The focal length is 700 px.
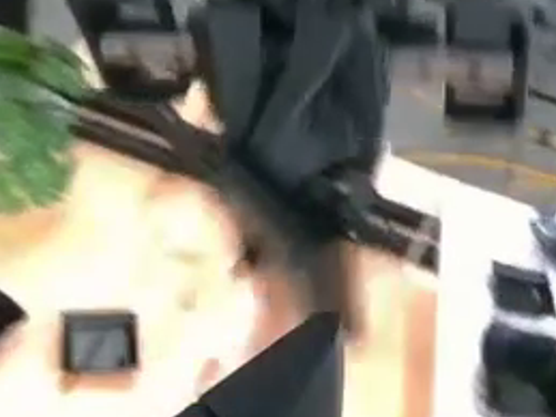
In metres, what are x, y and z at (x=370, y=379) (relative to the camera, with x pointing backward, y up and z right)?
(-0.690, -0.171, 0.094)

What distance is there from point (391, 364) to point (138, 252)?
0.930ft

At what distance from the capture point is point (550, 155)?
2581mm

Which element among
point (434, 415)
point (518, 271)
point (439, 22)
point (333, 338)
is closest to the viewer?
point (333, 338)

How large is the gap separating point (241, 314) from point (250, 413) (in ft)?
2.13

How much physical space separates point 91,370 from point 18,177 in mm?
195

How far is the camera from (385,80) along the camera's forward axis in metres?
0.27

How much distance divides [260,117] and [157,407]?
43.1 centimetres

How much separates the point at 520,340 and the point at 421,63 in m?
0.35

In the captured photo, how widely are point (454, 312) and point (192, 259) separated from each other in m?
0.29

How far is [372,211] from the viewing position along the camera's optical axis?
855 millimetres

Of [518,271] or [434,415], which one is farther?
[518,271]

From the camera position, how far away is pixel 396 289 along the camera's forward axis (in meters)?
0.79

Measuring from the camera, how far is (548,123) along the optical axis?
280.8 cm

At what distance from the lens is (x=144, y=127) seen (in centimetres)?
86.8

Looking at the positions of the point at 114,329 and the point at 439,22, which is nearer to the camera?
the point at 439,22

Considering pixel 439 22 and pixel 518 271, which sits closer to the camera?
pixel 439 22

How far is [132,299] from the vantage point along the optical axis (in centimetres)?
70.0

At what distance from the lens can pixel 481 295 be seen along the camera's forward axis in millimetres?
610

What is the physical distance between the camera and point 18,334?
647mm

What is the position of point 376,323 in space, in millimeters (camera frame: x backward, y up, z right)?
(-744, -124, 108)

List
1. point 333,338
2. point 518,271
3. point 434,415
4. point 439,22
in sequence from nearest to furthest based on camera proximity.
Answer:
point 333,338
point 439,22
point 434,415
point 518,271

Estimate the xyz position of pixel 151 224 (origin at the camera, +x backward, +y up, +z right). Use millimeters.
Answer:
(-777, -17, -130)
